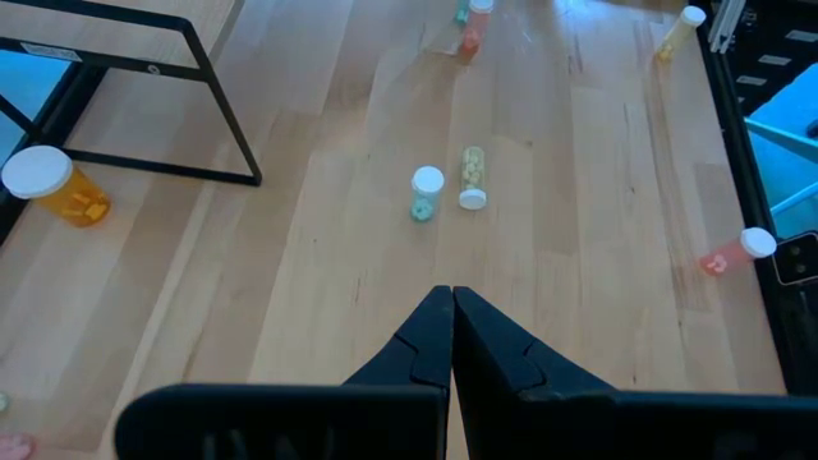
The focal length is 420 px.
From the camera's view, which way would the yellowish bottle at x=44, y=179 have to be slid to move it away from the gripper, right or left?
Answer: left
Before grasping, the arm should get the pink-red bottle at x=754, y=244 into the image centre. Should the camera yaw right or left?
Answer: right
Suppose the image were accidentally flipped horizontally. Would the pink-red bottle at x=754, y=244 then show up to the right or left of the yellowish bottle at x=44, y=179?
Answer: left
